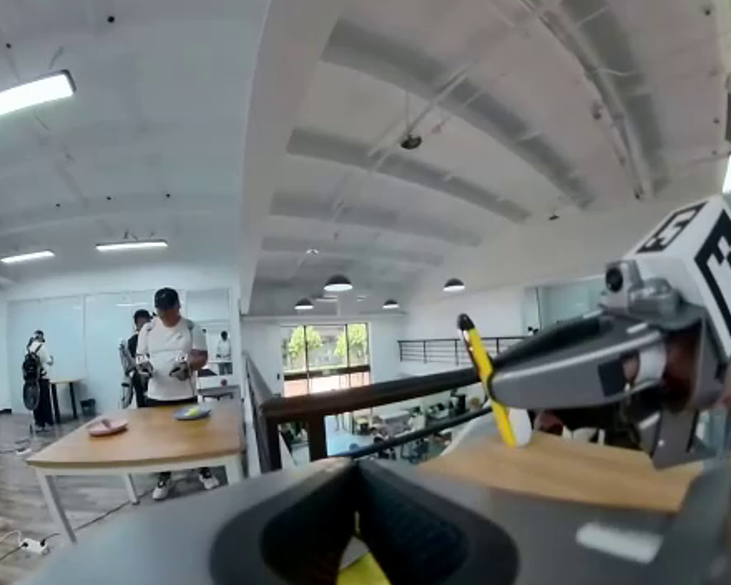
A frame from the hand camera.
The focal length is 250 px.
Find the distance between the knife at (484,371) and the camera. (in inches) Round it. 5 inches.
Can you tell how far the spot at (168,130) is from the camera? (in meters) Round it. The spot at (168,130) sits about 2.28 meters away.
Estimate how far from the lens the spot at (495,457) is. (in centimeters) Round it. Around 71 centimeters.
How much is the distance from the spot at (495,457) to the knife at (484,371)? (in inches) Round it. About 34 inches apart.
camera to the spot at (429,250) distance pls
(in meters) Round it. Roughly 7.04 meters.
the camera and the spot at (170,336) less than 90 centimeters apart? no
